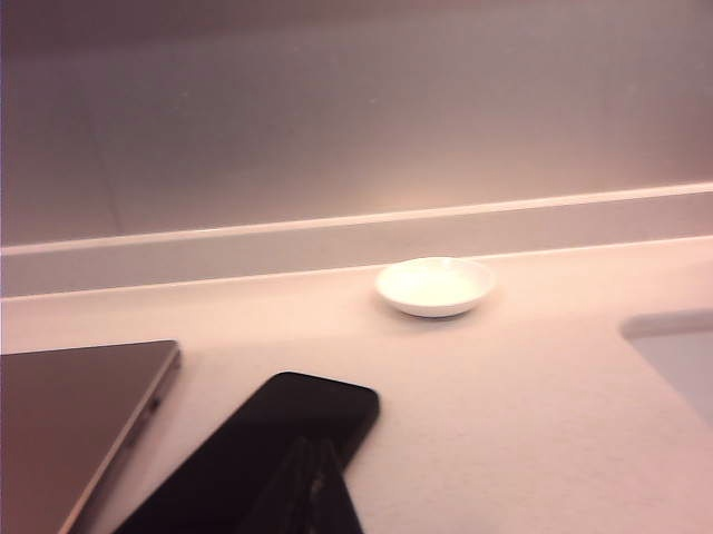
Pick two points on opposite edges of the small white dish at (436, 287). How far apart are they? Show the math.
Actual span ≈ 9.9 cm
Edge pixels: (375, 287), (494, 287)
Span in pixels = 494 - 375 = 119 px
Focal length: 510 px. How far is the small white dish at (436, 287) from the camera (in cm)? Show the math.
Depth = focal length × actual span / span in pixels = 510 × 9.9 / 119 = 42.4 cm
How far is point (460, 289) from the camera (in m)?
0.451
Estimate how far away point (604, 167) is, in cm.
52.1
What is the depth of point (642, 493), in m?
0.240
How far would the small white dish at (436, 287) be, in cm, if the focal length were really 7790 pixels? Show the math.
Depth = focal length × actual span / span in pixels = 7790 × 9.9 / 119 = 648.1 cm
